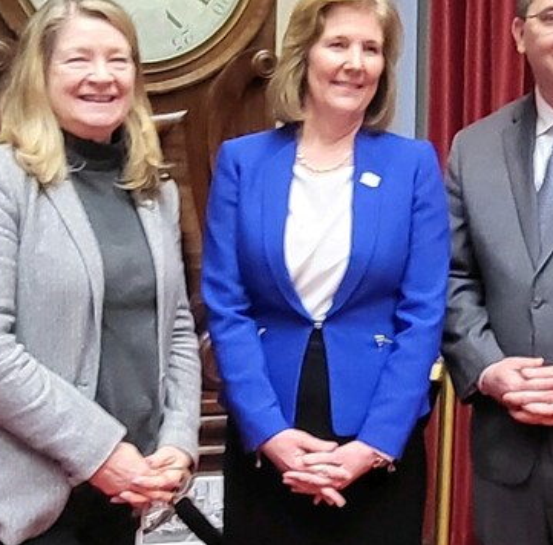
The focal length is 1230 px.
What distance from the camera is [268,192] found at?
6.06ft

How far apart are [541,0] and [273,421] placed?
738 mm

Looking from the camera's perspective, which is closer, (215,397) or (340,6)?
(340,6)

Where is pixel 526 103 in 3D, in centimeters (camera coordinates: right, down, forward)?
(40, -27, 198)

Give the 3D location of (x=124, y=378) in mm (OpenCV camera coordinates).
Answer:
(-203, 142, 1631)

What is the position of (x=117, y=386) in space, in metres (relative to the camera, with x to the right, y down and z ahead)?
(-0.21, 0.15, 1.63)

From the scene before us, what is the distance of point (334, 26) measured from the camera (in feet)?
5.99

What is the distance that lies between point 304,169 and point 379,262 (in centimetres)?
19

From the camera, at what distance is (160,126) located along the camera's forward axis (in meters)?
2.90

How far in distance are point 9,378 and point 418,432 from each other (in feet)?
2.17

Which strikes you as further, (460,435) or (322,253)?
(460,435)

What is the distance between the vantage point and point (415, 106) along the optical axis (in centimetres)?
356

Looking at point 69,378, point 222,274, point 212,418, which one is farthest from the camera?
point 212,418

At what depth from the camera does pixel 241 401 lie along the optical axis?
5.92 feet

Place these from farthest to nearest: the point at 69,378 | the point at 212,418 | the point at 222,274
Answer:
1. the point at 212,418
2. the point at 222,274
3. the point at 69,378

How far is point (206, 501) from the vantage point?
268 cm

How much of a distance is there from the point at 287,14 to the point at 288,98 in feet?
3.85

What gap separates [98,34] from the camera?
1635mm

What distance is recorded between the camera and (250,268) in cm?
184

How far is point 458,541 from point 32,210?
2208 mm

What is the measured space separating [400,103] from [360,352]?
1.63m

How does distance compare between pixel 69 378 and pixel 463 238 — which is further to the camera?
pixel 463 238

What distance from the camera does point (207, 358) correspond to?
2.92 meters
